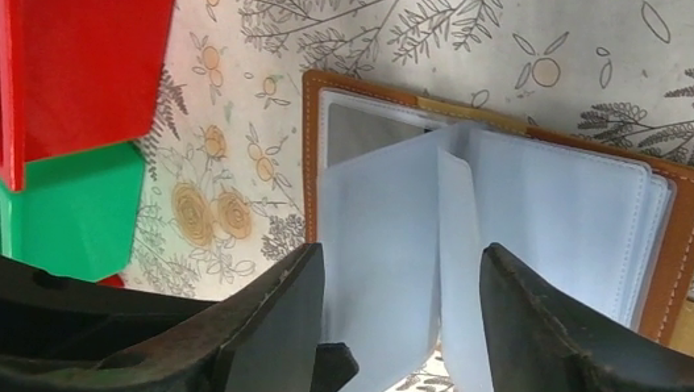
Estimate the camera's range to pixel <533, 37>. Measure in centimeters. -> approx. 17.2 cm
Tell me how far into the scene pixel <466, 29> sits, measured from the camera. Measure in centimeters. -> approx. 18.7 cm
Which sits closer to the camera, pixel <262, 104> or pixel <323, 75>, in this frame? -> pixel <323, 75>
